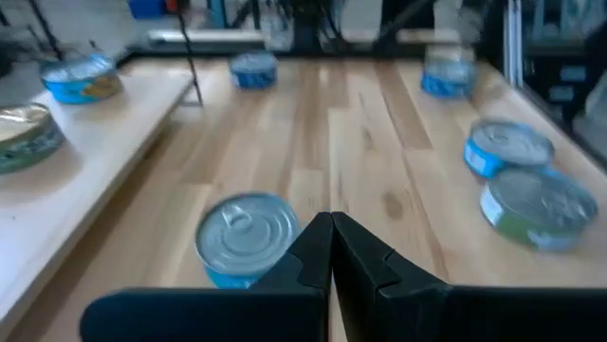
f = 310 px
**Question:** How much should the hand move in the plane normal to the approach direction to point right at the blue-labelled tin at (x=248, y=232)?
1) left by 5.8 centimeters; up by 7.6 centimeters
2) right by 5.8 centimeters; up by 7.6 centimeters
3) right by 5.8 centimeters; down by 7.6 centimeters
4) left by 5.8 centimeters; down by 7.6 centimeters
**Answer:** 4) left by 5.8 centimeters; down by 7.6 centimeters

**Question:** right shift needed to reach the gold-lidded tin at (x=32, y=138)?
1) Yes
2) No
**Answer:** 2) No

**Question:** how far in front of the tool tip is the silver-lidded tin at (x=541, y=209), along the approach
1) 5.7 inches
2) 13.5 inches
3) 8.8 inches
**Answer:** 1) 5.7 inches

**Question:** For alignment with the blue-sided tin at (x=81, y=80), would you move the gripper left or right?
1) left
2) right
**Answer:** 1) left

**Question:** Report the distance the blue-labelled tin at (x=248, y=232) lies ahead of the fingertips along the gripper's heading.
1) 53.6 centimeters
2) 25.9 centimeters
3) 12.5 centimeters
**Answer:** 3) 12.5 centimeters

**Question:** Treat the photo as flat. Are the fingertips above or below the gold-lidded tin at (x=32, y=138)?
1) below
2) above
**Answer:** 1) below

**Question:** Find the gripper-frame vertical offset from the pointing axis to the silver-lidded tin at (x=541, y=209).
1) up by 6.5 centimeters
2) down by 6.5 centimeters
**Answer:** 2) down by 6.5 centimeters

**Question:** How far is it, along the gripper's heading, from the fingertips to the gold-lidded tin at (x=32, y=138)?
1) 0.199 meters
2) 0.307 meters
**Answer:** 1) 0.199 meters

